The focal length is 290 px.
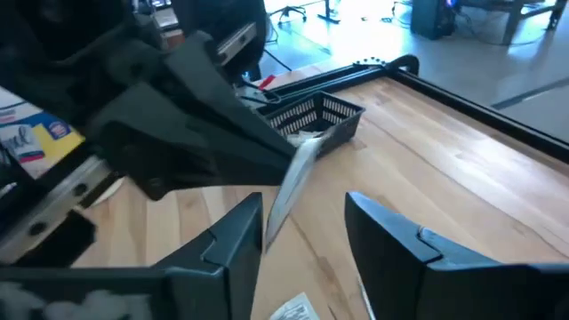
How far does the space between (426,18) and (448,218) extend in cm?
344.6

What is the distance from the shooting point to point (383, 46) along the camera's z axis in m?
3.130

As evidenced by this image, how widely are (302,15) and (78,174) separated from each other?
4.591m

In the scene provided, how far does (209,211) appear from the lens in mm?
404

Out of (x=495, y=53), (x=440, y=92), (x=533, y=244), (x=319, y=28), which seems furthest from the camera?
(x=319, y=28)

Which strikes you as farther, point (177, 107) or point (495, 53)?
point (495, 53)

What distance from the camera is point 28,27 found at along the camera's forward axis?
0.108 meters

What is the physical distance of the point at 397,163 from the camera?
42.2 centimetres

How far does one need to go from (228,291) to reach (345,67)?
2.288 ft

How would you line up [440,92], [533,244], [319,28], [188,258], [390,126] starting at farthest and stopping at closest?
[319,28], [440,92], [390,126], [533,244], [188,258]

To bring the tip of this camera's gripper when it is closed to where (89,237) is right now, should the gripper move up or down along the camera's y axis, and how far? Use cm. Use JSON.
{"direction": "down", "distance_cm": 2.0}

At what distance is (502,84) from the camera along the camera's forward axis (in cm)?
216.2

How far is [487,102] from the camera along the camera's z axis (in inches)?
79.01

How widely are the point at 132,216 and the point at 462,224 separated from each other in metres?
0.434

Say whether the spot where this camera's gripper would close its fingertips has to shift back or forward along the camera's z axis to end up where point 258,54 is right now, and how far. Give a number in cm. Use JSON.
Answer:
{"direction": "forward", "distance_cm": 9.1}

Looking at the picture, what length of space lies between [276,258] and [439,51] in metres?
3.202

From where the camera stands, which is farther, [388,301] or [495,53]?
[495,53]

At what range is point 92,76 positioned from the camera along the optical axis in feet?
0.407

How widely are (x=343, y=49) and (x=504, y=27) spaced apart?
1535 millimetres

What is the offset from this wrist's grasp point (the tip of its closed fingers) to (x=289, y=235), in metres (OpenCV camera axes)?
(-0.003, 0.075, 0.242)

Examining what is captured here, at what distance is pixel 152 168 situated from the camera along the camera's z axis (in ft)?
0.428

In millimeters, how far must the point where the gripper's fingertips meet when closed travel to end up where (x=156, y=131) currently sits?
68

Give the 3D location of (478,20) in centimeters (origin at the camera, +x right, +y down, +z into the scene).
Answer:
(201.2, -141.1, 294.9)

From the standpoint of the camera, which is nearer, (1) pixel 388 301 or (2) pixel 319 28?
(1) pixel 388 301

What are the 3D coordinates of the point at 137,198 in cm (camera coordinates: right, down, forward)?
(-22.9, 6.4, 45.2)

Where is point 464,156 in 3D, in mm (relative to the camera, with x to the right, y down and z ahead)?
(258, -3, 409)

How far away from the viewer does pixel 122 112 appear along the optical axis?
0.111 meters
